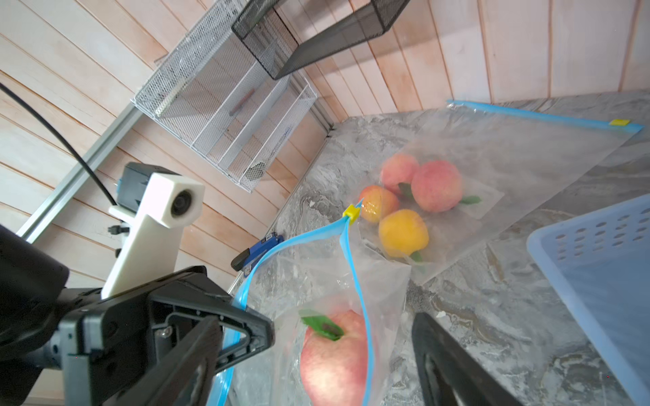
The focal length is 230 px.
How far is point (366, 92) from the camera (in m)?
0.61
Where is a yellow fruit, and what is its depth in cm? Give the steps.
Position in the image: (403, 227)
Edges: (382, 244), (424, 222)
Size in the image = √((424 - 382)² + (244 - 222)²) = 47 px
True size ≈ 7.0 cm
Distance = focal length × true size / size in the image = 230 × 7.0 / 47 = 34.3 cm
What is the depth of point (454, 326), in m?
0.30
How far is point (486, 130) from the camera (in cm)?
41.2
